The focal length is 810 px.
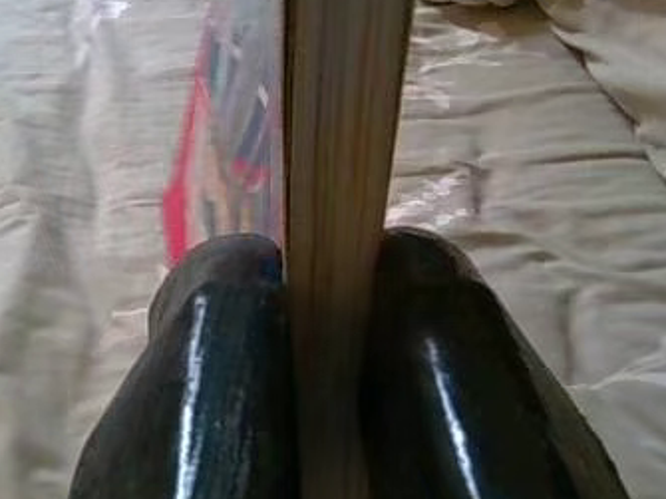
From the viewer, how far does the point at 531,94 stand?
62.3 cm

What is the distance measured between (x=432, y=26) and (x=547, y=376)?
2.143 feet

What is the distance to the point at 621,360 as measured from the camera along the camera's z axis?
450mm

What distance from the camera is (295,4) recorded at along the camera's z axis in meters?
0.066

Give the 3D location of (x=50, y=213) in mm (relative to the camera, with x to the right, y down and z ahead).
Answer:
(-191, -24, 519)

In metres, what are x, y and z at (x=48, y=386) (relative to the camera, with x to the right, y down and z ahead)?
(-0.157, 0.076, 0.423)

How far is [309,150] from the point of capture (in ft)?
0.233

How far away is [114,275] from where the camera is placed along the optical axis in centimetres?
48.3

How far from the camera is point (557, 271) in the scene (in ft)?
1.627

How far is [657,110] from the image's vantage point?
1.832 ft

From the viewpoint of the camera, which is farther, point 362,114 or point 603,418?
point 603,418

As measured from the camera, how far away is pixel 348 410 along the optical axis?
0.278ft

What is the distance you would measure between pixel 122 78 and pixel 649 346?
17.15 inches

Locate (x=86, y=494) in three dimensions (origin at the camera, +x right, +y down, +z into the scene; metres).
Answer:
(-0.020, 0.020, 0.063)

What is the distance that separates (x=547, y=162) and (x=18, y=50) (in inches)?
17.33

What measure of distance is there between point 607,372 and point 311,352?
398mm

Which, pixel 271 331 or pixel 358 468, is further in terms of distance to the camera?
pixel 358 468

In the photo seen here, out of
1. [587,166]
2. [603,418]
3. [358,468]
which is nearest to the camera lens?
[358,468]

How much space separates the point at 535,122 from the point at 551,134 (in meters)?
0.018

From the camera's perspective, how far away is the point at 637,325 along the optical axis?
0.469m

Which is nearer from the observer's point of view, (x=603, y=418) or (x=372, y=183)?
(x=372, y=183)

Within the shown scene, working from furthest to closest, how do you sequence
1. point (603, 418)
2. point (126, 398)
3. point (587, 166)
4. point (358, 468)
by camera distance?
point (587, 166) → point (603, 418) → point (358, 468) → point (126, 398)

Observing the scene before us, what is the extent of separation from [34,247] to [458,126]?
318mm
